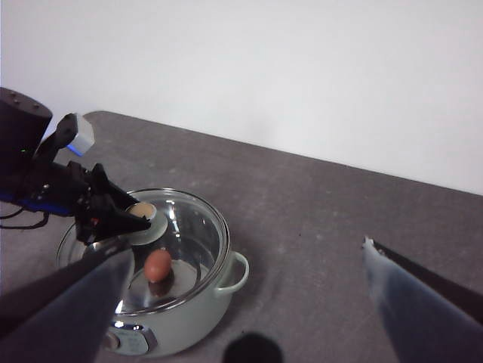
With fingertips that can travel 0.9 meters in a straight line, would the gripper manage to reach the pot located at (189, 318)? Return a boolean.
Answer: True
robot gripper, avoid the reddish-brown egg located at (157, 265): which vertical image direction?
Answer: Up.
Based on the image, should the gripper go right or left to steer clear of the reddish-brown egg located at (157, 265)?
Answer: Right.
